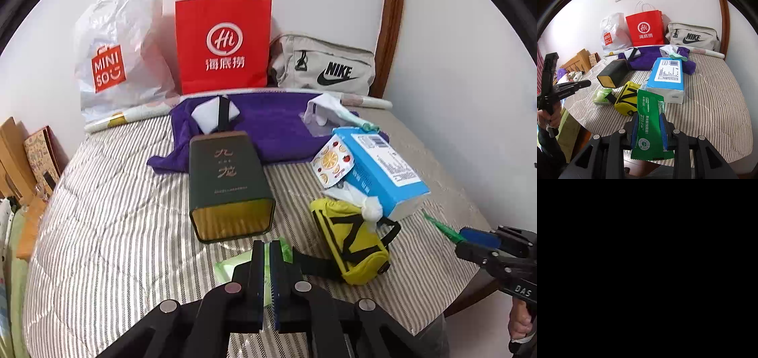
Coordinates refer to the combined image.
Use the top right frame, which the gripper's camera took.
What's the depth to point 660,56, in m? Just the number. 0.412
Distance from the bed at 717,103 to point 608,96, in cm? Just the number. 33.5
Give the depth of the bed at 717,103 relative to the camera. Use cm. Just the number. 19.5
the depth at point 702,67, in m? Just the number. 0.313
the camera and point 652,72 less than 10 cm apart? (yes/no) no
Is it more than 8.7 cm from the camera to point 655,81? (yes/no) yes
